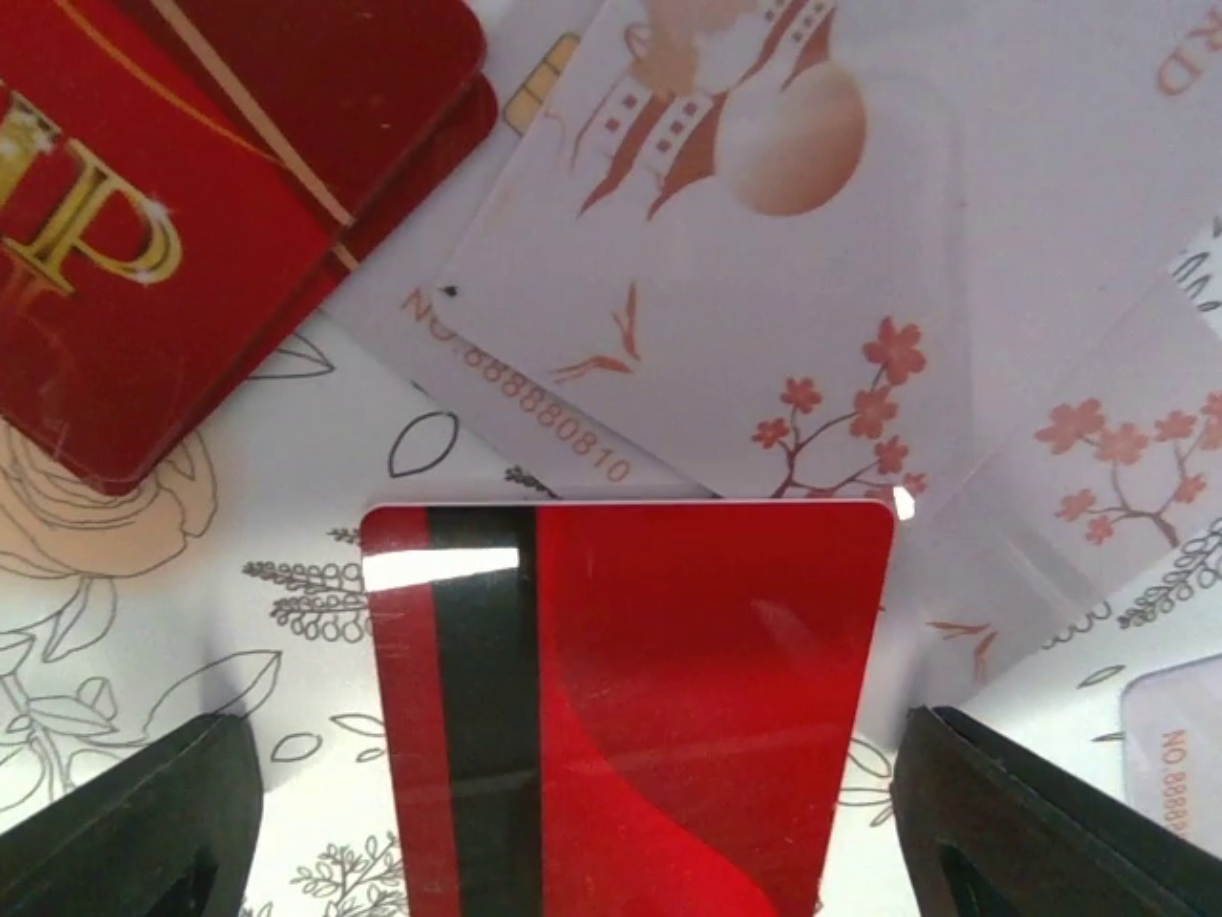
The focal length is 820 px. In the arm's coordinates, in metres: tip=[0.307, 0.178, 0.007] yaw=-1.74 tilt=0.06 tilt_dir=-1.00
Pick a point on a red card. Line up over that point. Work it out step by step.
Red card: pixel (623, 644)
Spot straight below the gripper: (585, 752)
Gap right in the image ≈ 0.005 m
Gap up in the image ≈ 0.015 m
Image right, in the arm's axes = (cos(yaw), sin(yaw)) = (cos(-1.74), sin(-1.74)) = (-0.168, -0.986)
Image up, in the arm's axes = (-sin(yaw), cos(yaw)) = (0.986, -0.168)
Move = gap right × image right + gap up × image up = 0.005 × (-0.168, -0.986) + 0.015 × (0.986, -0.168) = (0.014, -0.007) m
Goal = tip + move = (0.307, 0.178) + (0.014, -0.007) = (0.321, 0.171) m
Distance to move = √(0.014² + (-0.007)²) = 0.016 m
Lined up before moving (within 0.02 m)? 0.016 < 0.02, so yes
